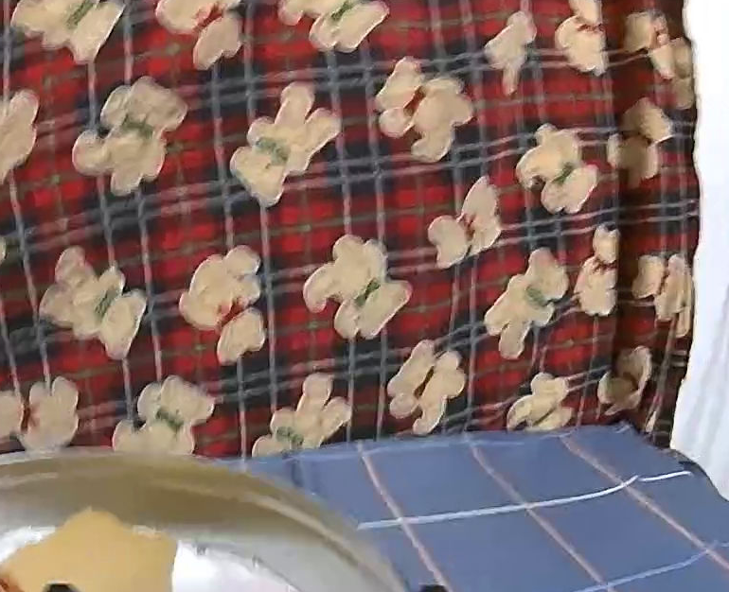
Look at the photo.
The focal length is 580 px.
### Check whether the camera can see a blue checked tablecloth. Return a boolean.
true

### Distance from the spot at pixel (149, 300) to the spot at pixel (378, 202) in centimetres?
17.6 centimetres

